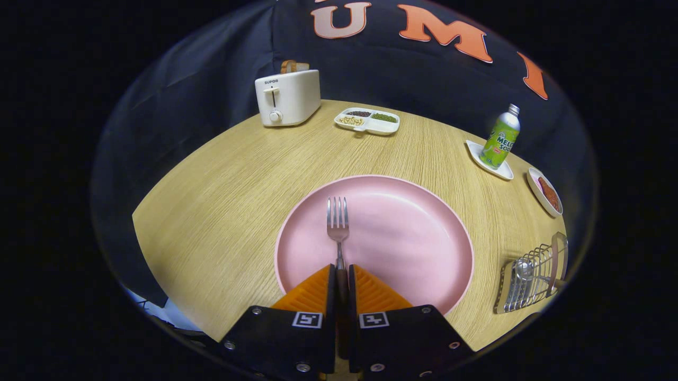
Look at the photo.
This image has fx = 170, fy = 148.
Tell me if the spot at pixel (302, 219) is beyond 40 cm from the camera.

No

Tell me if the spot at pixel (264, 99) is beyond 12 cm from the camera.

Yes

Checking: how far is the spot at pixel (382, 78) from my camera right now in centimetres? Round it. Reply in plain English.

The spot at pixel (382, 78) sits about 49 cm away.

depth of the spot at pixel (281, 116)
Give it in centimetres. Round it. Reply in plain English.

I'd say 34 cm.

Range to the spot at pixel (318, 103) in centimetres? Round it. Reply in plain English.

Depth: 42 cm.

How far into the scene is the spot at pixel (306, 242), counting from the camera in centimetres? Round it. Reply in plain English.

The spot at pixel (306, 242) sits about 17 cm away.

